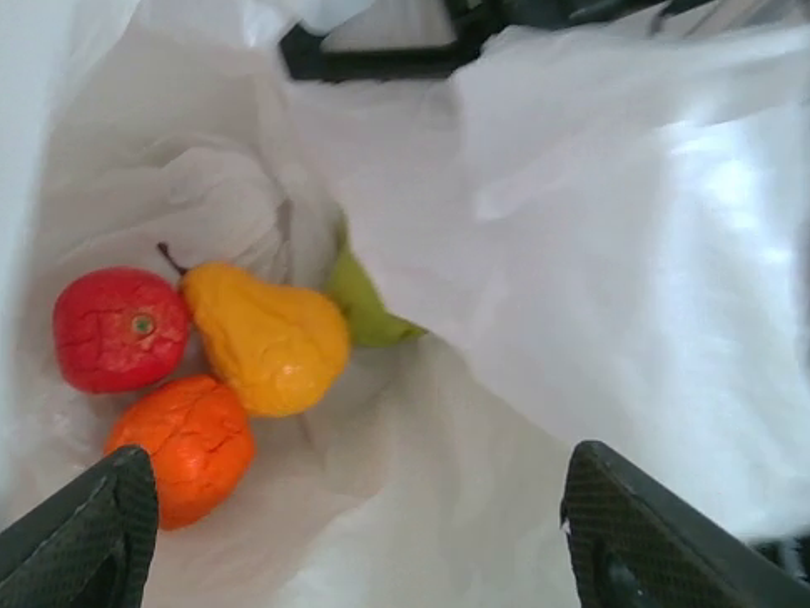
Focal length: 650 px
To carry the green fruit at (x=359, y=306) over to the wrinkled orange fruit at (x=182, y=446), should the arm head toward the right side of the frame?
no
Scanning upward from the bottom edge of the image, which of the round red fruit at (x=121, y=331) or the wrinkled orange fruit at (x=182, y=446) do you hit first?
the wrinkled orange fruit
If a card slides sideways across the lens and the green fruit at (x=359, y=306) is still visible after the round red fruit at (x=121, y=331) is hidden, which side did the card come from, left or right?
left
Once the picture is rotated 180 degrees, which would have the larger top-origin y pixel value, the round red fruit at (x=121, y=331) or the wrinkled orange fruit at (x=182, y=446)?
the round red fruit
